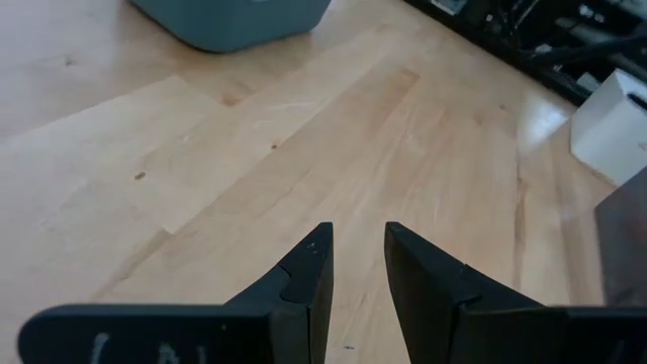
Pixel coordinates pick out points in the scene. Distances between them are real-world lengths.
[request] need distance the spot at pixel (605, 152) to the spot at pixel (297, 79)
[reply] About 37.8 cm.
[request] How far apart, point to point, are the spot at pixel (392, 149) and the spot at pixel (361, 44)?
[reply] About 18.7 cm.
[request] The spot at pixel (297, 79) — depth?
[reply] About 28.7 cm.
[request] Could you estimate how far the spot at pixel (605, 152) is from the camera?
[reply] About 38.9 cm.
[request] Give the depth of the spot at pixel (70, 177) relative to the camera.
[reply] About 15.1 cm.
[request] So how far away from us is the spot at pixel (64, 138) in this picture?
[reply] About 16.3 cm.
